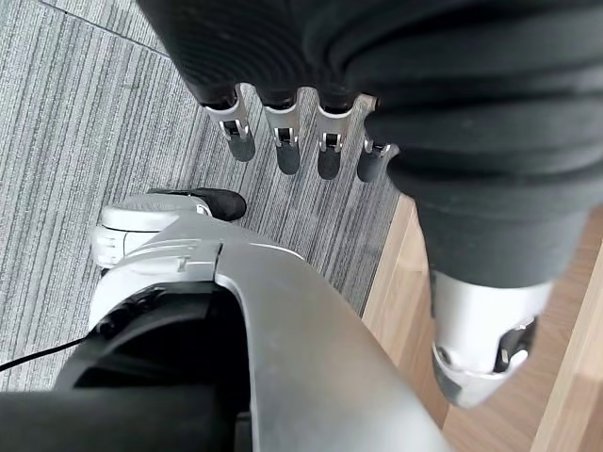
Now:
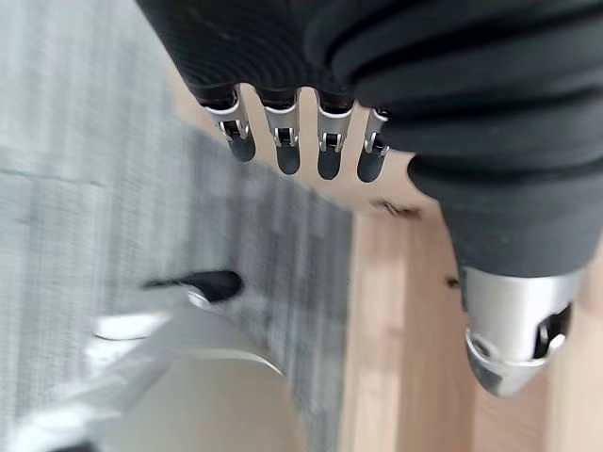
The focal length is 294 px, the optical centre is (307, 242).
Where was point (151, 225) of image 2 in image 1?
hidden
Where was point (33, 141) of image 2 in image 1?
hidden
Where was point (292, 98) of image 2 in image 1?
on the gripper
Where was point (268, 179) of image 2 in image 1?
hidden
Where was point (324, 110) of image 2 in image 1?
on the gripper
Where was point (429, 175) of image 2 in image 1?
on the gripper
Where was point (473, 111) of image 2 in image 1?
on the gripper
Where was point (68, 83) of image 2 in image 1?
out of view
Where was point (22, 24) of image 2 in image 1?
out of view
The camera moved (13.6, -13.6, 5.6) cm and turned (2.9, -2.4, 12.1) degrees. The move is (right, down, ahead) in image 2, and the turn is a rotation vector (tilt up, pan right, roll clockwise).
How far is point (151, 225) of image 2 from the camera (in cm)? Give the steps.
In image 1: hidden, so can't triangulate
Estimated depth ~ 55.5 cm
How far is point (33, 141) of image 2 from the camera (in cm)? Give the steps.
In image 1: hidden, so can't triangulate
Estimated depth ~ 49.1 cm
